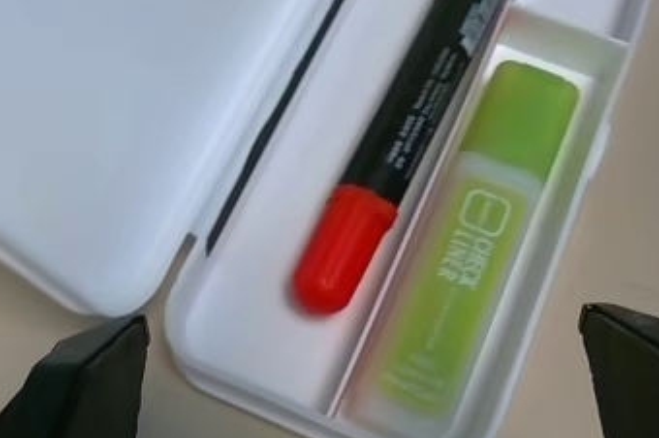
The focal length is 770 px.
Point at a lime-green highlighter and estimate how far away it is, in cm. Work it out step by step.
Pixel: (433, 326)
Opposite edges: (421, 234), (511, 271)
Size in pixels = sqrt((511 - 421)**2 + (271 - 234)**2) = 97 px
Actual size ~ 2.5 cm
Depth = focal length * actual size / size in pixels = 770 * 2.5 / 97 = 19.8 cm
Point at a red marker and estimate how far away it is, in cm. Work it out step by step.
Pixel: (359, 214)
Opposite edges: (377, 115), (430, 143)
Size in pixels = sqrt((430 - 377)**2 + (143 - 115)**2) = 60 px
Actual size ~ 1.6 cm
Depth = focal length * actual size / size in pixels = 770 * 1.6 / 60 = 20.5 cm
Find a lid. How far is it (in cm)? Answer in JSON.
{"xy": [59, 49], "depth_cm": 15.8}
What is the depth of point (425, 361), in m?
0.187
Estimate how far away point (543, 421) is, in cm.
19.2
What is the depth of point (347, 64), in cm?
22.3
